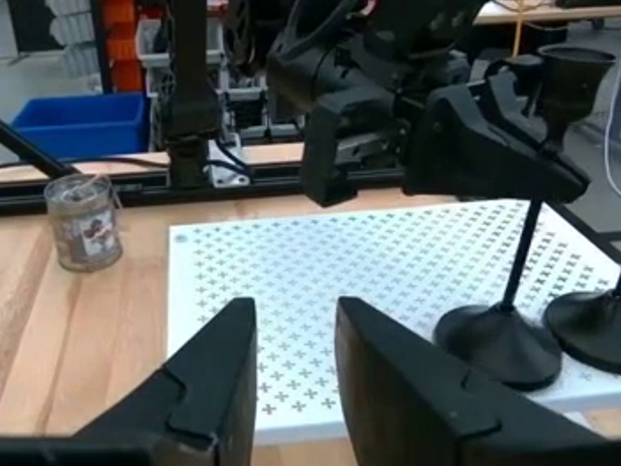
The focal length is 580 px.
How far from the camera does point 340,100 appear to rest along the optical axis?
273mm

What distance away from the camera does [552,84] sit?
32.0cm

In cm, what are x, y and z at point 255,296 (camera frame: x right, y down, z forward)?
(-3.9, 4.3, 38.8)

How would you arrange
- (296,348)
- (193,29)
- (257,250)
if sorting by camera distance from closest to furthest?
(296,348) → (257,250) → (193,29)

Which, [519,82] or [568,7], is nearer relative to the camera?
[519,82]

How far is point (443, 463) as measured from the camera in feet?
0.21

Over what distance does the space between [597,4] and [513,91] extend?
8.227 ft

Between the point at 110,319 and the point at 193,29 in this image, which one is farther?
the point at 193,29

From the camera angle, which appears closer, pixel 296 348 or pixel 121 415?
pixel 121 415

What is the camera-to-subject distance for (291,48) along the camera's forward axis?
1.154 feet

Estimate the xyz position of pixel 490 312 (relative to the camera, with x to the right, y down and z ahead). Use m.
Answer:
(0.105, 0.047, 0.358)

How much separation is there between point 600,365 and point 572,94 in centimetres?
15.0

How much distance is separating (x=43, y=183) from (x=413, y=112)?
0.66m

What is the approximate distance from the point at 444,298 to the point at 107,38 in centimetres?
275.3

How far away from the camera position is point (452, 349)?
34.0cm

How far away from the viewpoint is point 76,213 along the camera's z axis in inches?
23.90

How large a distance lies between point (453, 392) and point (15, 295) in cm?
63.3

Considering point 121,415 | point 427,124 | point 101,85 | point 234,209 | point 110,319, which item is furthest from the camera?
point 101,85

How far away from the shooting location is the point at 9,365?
50.7cm

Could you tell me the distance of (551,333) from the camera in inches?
14.25

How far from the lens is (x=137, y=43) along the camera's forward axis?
8.594ft

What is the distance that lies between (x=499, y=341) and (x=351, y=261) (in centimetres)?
12.4

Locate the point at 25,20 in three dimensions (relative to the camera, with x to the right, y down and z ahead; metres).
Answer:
(-2.469, -1.845, 4.614)
